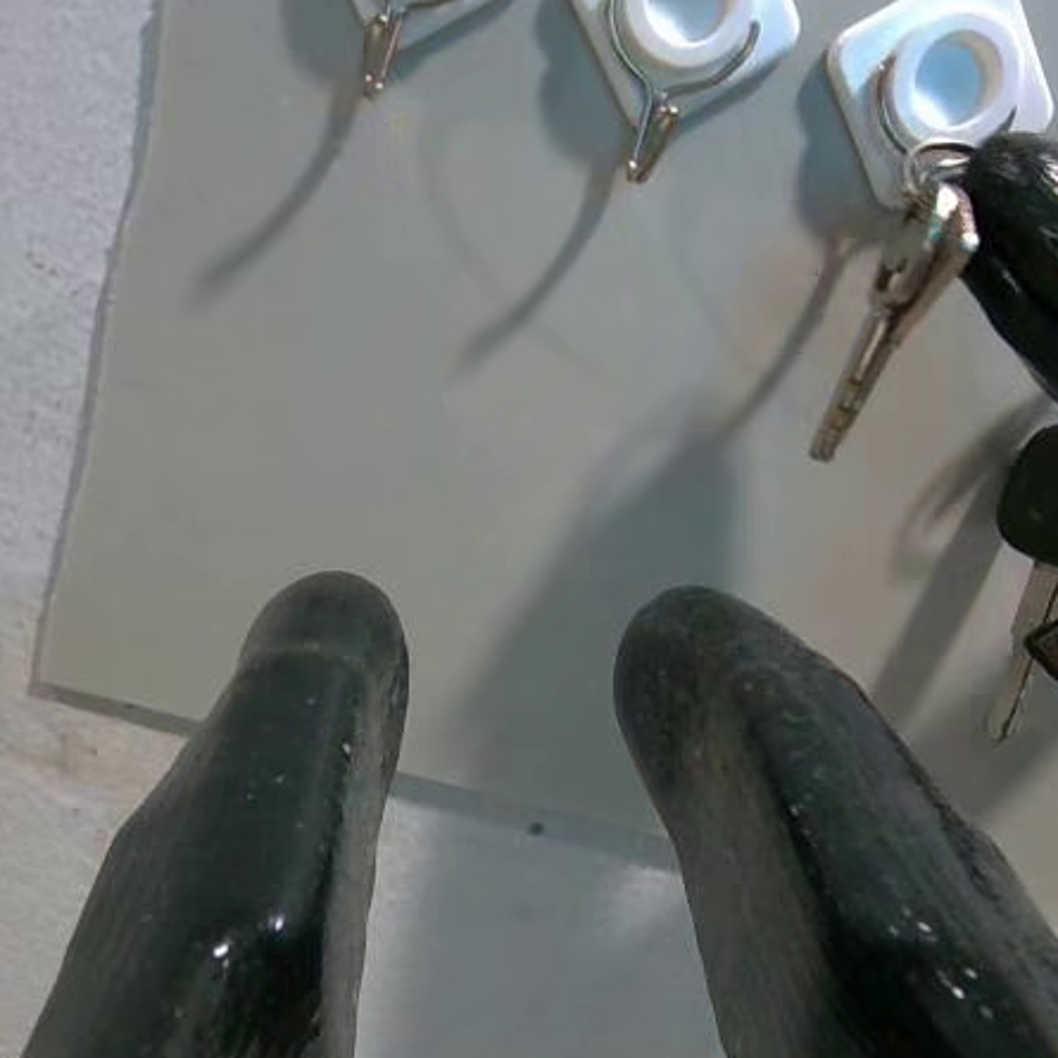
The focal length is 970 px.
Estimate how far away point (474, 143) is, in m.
0.22
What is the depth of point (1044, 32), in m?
0.21
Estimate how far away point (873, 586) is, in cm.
24.8
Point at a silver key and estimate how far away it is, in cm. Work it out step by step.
Location: (1047, 595)
Edge pixels: (996, 740), (1057, 567)
Span in pixels = sqrt((1057 - 996)^2 + (740 - 567)^2) = 183 px
True span: about 4.4 cm
Depth = focal length * true span / span in pixels = 970 * 4.4 / 183 = 23.3 cm
